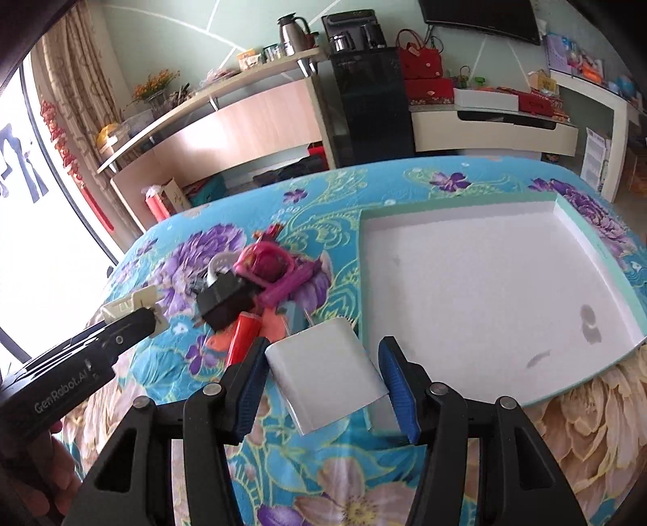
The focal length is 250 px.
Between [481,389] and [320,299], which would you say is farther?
[320,299]

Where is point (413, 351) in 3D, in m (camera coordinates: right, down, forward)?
(0.071, 0.057, 0.180)

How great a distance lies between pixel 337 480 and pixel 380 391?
9.8 cm

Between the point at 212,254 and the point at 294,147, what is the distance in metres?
1.228

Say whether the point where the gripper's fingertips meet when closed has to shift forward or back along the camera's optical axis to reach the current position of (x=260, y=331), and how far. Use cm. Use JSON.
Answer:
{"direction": "forward", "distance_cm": 8.5}

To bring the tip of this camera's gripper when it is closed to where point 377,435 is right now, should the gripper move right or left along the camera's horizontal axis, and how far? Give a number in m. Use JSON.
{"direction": "right", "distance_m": 0.037}

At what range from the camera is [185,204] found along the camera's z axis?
135.0cm

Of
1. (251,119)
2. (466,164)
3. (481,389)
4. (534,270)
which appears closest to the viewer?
(481,389)

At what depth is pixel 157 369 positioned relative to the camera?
0.228m

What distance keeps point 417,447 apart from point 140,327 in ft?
0.655

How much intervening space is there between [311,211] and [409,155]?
3.532ft

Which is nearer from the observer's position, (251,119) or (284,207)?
(284,207)

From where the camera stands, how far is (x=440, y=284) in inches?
8.40

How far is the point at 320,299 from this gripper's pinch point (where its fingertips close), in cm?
11.9

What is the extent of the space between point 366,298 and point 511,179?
1.071ft

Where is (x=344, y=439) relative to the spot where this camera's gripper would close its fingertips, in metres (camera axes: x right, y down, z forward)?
(0.015, 0.077, 0.020)

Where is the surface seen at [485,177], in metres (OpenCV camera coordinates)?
(0.255, -0.158, 0.305)

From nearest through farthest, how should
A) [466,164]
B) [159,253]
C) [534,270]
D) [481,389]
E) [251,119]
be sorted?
[481,389], [534,270], [466,164], [159,253], [251,119]

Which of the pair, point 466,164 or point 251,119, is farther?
point 251,119

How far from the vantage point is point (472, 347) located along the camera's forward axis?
0.164 meters

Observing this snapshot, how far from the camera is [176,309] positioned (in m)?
0.292

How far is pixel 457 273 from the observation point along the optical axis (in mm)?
215

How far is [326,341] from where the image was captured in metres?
0.106

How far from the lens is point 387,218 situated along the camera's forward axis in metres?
0.279

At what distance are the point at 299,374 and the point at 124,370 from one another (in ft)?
0.995

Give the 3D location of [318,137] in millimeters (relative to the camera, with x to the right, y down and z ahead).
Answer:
(-25, -819, 1280)

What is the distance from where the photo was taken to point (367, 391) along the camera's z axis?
9.3 cm
